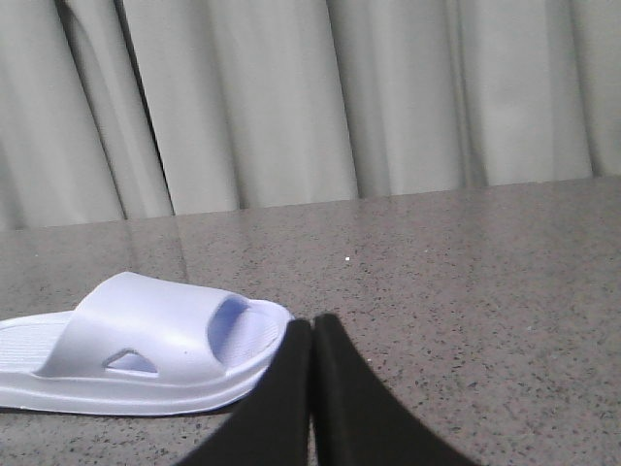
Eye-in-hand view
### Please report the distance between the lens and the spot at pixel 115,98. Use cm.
63.0 centimeters

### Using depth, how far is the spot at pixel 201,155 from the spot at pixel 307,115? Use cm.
15.5 centimeters

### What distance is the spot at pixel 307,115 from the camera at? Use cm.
61.7 centimeters

